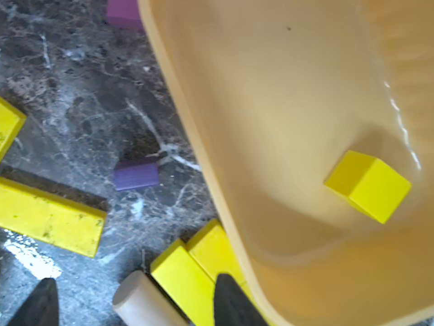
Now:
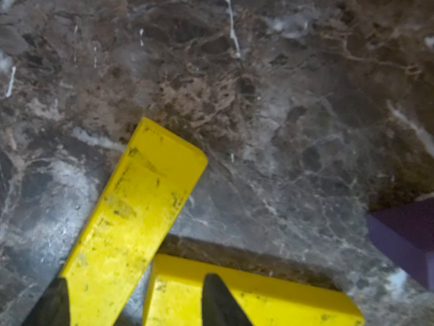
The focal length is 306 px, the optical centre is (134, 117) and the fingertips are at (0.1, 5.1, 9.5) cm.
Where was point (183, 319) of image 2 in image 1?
[2, 210]
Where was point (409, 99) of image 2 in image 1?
[137, 98]
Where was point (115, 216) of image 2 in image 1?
out of view
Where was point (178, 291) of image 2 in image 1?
[0, 191]
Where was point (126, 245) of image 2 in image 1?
out of view
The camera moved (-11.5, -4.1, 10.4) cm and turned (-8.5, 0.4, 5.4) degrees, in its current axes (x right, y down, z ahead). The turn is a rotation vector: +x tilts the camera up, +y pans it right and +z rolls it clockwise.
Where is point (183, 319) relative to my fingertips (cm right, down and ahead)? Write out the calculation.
Same point in image 1: (2, 210)
Lens distortion: small
With the camera's turn undone = (2, 210) rotated by (8.5, -0.4, -5.4) degrees = (11, 174)
Disparity in x = 11 - 183 = -172 px
Pixels from centre = 11 - 134 = -123 px
Depth = (focal length · move right - pixels from centre · move ahead) / disparity = (306 · (-11.5) - (-123) · 10.4) / (-172) = (-3519 - (-1279.2)) / (-172) = -2239.8 / (-172) = 13.0 cm
Right of the camera ≈ 2.1 cm
Down from the camera ≈ 8.0 cm
From the fingertips = (right, down, depth) - fingertips = (2.1, 8.0, 13.0) - (0.1, 5.1, 9.5) = (2.0, 2.9, 3.5) cm
If I closed now, would that point be between the fingertips? no
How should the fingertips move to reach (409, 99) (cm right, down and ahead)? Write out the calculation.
Same point in image 1: (137, 98)
Lens distortion: small
With the camera's turn undone = (137, 98) rotated by (8.5, -0.4, -5.4) degrees = (131, 52)
Disparity in x = 131 - 409 = -278 px
Pixels from centre = 131 - 134 = -3 px
Depth = (focal length · move right - pixels from centre · move ahead) / disparity = (306 · (-11.5) - (-3) · 10.4) / (-278) = (-3519 - (-31.2)) / (-278) = -3487.8 / (-278) = 12.5 cm
Right of the camera = (x - centre x) · depth / focal length = (409 - 134) · 12.5 / 306 = 11.2 cm
Down from the camera = (y - centre y) · depth / focal length = (99 - 117) · 12.5 / 306 = -0.7 cm
From the fingertips = (right, down, depth) - fingertips = (11.2, -0.7, 12.5) - (0.1, 5.1, 9.5) = (11.1, -5.8, 3.0) cm
If I closed now, would that point be between the fingertips? no
